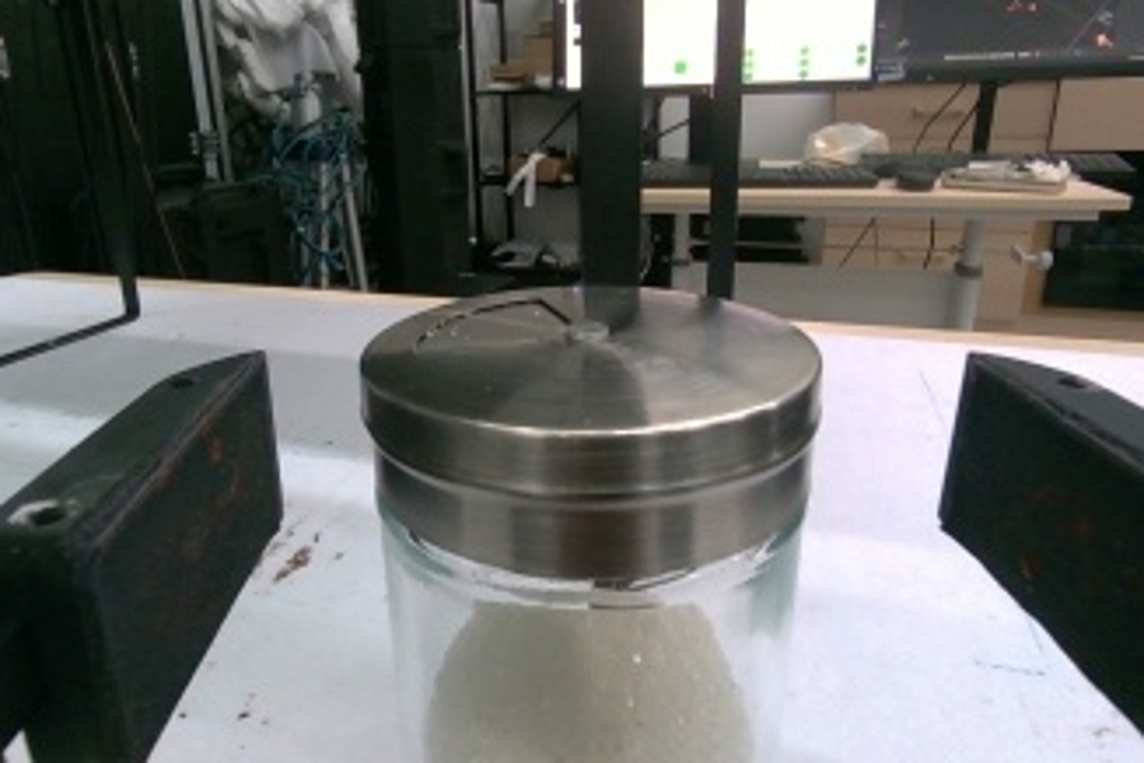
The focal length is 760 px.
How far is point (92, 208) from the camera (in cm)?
192.5
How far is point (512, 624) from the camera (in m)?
0.070
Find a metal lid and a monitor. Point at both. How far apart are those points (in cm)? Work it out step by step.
Metal lid: pixel (592, 414), depth ≈ 6.4 cm
Monitor: pixel (1016, 1), depth ≈ 131.7 cm
Gap in the image plane ≈ 102.3 cm
Depth gap = 131.7 - 6.4 = 125.3 cm
Distance = √(gap in the image plane² + depth gap²) = √(102.3² + 125.3²) = 161.8 cm
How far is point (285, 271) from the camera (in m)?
2.176
